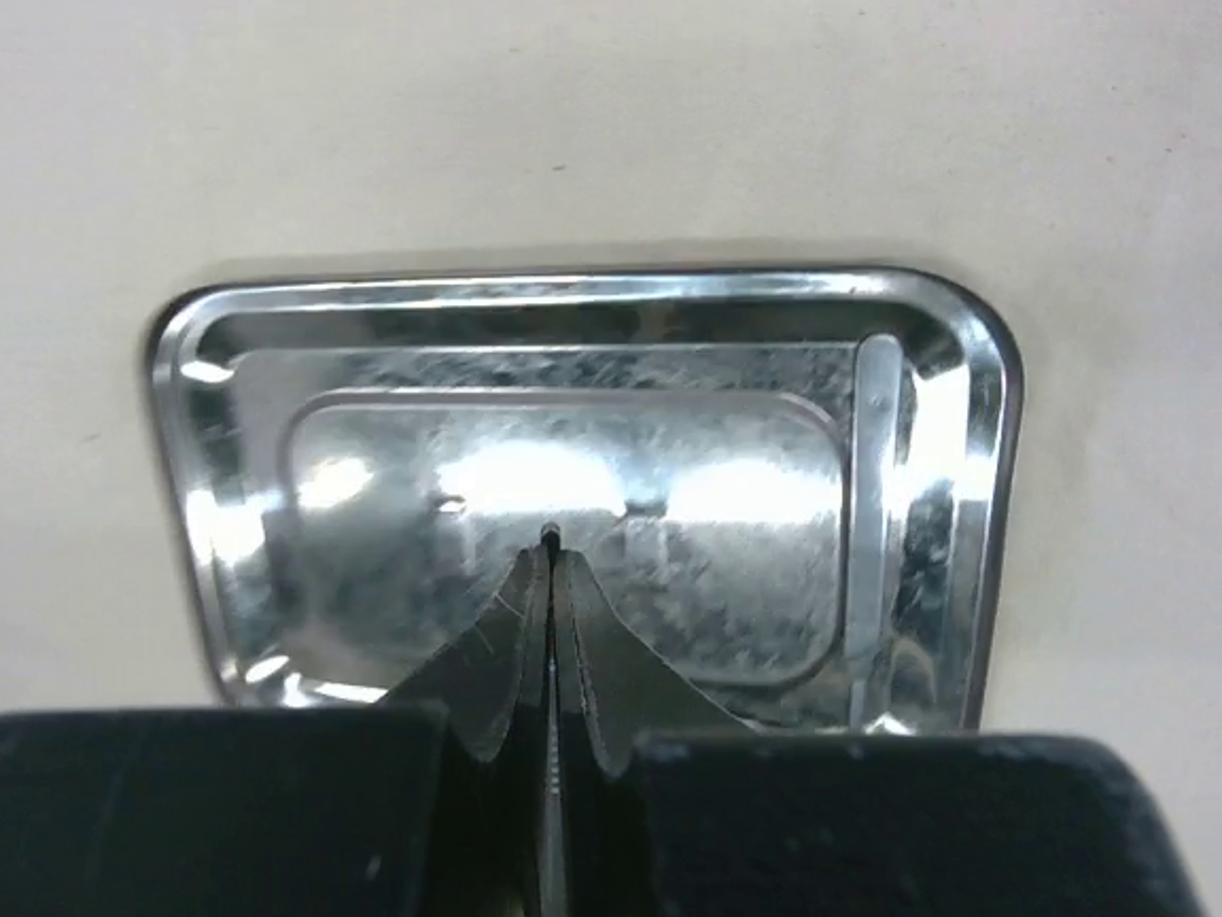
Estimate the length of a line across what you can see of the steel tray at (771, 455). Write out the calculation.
Physical span: about 24.9 cm
Opposite edges: (177, 500), (1004, 500)
Span in pixels = 1004 - 177 = 827 px
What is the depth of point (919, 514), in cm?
22.3
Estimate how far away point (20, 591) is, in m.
0.306
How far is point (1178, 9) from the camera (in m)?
0.173
